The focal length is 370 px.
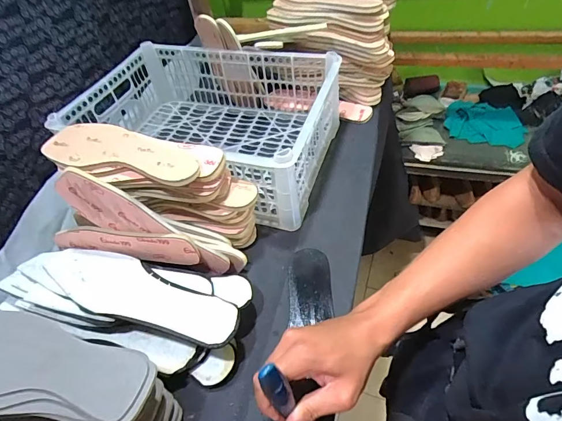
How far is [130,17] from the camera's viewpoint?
939mm

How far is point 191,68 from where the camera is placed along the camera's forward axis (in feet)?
2.62

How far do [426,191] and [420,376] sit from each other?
2.937 ft

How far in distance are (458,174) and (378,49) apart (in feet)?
1.65

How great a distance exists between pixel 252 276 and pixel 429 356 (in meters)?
0.26

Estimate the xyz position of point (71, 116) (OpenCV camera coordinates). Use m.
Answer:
(-0.368, -0.165, 0.645)

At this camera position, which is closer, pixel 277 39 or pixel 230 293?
pixel 230 293

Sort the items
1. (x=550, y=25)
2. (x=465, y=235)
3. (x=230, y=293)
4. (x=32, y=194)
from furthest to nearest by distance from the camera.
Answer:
(x=550, y=25)
(x=32, y=194)
(x=230, y=293)
(x=465, y=235)

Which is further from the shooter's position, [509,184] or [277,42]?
[277,42]

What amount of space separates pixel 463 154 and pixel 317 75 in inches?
20.54

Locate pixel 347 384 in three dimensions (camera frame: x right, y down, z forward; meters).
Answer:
(0.061, 0.158, 0.333)

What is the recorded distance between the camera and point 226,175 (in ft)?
1.71

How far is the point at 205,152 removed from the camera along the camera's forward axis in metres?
0.49

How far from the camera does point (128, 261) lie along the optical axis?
0.50 meters

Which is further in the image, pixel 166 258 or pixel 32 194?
pixel 32 194

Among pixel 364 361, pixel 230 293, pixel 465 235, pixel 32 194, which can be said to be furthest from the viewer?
pixel 32 194

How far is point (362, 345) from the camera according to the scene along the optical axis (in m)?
0.35

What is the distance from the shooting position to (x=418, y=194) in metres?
1.20

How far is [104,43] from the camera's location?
854mm

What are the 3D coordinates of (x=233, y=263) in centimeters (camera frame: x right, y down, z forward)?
(-6.7, 7.6, 52.3)

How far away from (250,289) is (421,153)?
2.487ft

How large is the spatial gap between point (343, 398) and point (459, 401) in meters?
0.10

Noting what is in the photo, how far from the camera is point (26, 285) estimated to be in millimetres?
486
